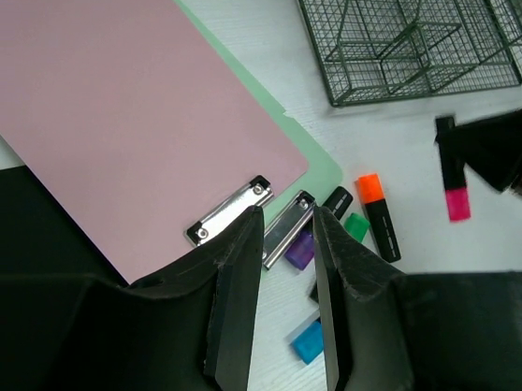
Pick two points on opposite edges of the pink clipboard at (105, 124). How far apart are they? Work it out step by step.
Physical span ~ 21.6 cm
Opposite edges: (40, 179), (205, 41)
Span in pixels = sqrt((205 - 40)**2 + (179 - 41)**2) = 215 px
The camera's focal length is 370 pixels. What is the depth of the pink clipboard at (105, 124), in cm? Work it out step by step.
Depth = focal length * physical span / span in pixels = 370 * 21.6 / 215 = 37.2 cm
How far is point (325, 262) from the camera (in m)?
0.09
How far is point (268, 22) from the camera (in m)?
0.46
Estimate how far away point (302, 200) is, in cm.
39.5
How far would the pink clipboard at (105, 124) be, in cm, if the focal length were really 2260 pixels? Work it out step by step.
Depth = focal length * physical span / span in pixels = 2260 * 21.6 / 215 = 227.1 cm
